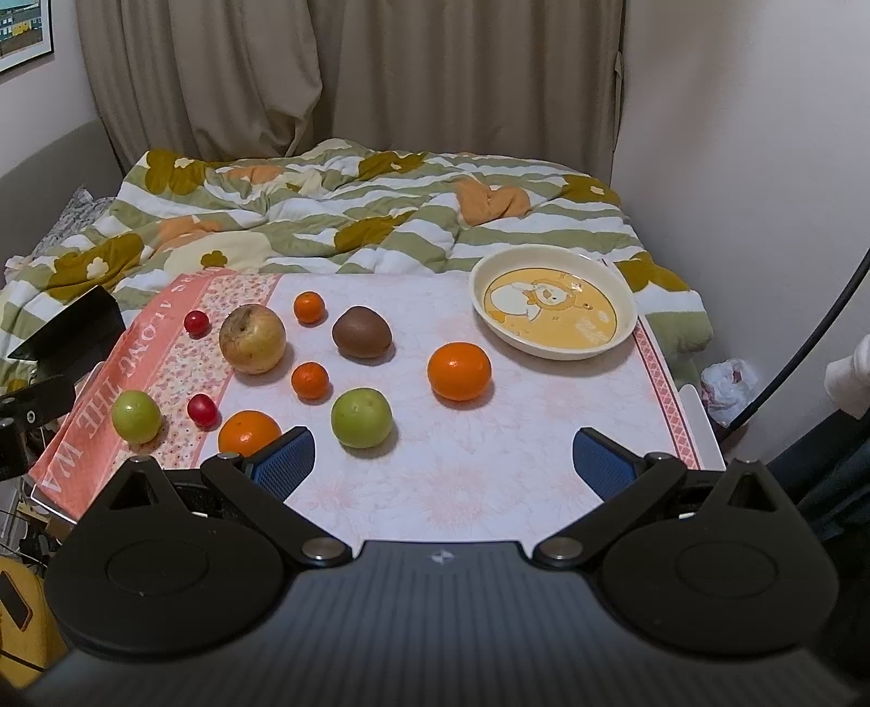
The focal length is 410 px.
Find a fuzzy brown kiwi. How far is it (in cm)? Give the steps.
Pixel: (362, 332)
Opposite edges: (338, 319), (386, 353)
Size in the image = √((386 - 338)² + (353 - 319)²) = 59 px
True size ≈ 6.2 cm
Depth = focal length · true size / size in the image = 410 · 6.2 / 59 = 43.1 cm
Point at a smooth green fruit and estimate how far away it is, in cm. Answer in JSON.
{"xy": [136, 415], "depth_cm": 30.3}
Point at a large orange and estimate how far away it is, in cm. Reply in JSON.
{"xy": [249, 433], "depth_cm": 29.6}
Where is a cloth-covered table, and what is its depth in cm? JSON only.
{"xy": [490, 479], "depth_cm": 32.3}
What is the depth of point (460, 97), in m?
1.33
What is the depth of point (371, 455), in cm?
33.8
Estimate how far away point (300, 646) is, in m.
0.04
